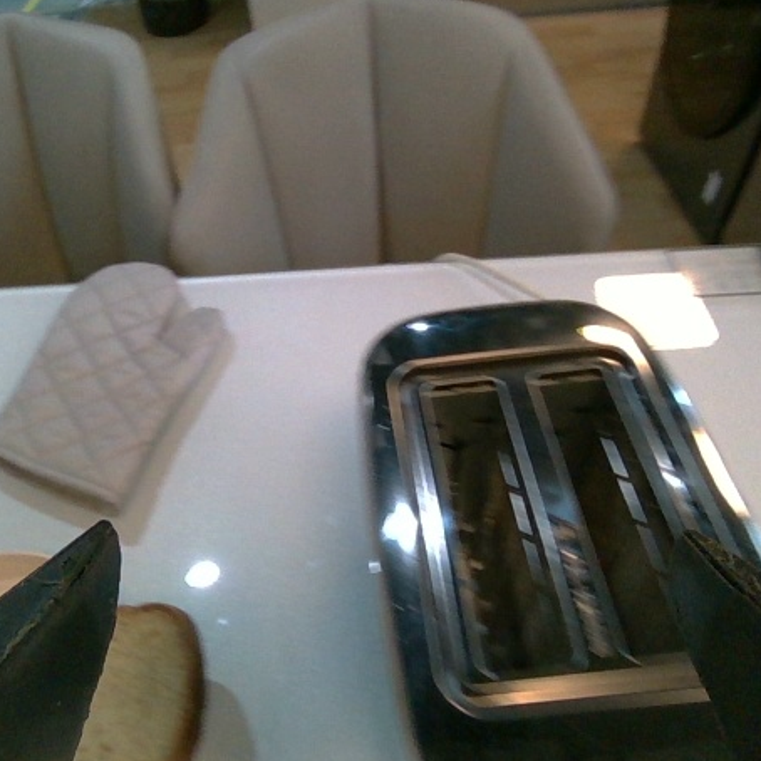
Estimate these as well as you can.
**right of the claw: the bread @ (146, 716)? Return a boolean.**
False

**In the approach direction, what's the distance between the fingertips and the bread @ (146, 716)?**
5.7 inches

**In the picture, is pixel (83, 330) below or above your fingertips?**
Above

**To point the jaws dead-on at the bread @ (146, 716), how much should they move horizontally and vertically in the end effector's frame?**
4.4 inches left and 10.0 inches down

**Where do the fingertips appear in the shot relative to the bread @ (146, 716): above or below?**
Above

